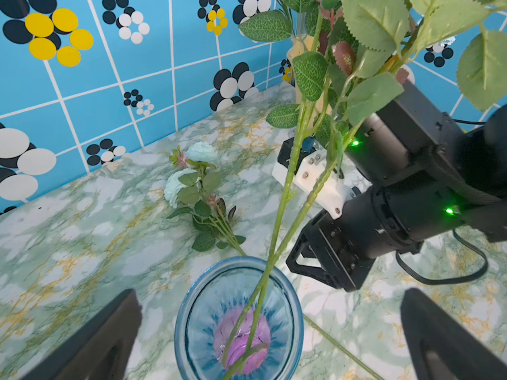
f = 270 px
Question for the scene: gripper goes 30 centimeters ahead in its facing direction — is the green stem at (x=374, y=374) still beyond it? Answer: Nope
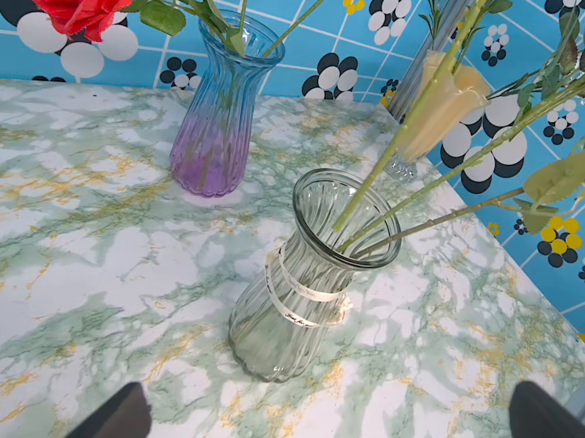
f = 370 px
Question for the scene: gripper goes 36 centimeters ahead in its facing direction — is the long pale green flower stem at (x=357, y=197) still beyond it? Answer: Nope
